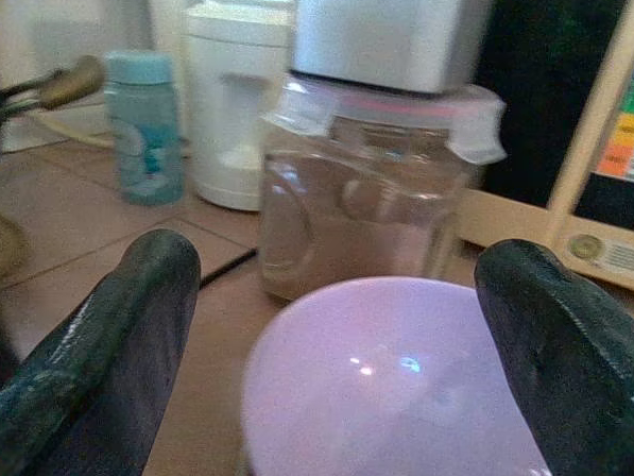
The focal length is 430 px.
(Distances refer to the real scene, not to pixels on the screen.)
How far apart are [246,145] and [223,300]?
14.3 cm

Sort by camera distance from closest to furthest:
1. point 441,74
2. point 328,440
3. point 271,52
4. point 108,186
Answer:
point 328,440, point 441,74, point 271,52, point 108,186

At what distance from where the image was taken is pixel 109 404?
0.059 meters

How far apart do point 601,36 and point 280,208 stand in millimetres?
224

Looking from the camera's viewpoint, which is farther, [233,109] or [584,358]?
[233,109]

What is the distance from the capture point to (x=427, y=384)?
0.205 m

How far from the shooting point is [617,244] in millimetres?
301

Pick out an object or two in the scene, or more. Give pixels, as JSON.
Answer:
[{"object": "clear lidded jar", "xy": [377, 186]}]

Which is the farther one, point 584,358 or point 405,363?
point 405,363

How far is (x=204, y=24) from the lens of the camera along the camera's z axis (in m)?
0.357

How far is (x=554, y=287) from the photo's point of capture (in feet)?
0.249

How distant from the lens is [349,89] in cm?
21.3

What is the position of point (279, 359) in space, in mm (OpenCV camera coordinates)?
(-15, 48, 169)

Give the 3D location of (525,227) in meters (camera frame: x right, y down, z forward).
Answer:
(0.157, -0.007, 0.327)

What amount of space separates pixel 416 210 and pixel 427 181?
0.016 metres

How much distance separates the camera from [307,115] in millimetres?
229

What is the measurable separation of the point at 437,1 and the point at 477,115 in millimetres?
64

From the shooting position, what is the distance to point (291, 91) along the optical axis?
230 mm
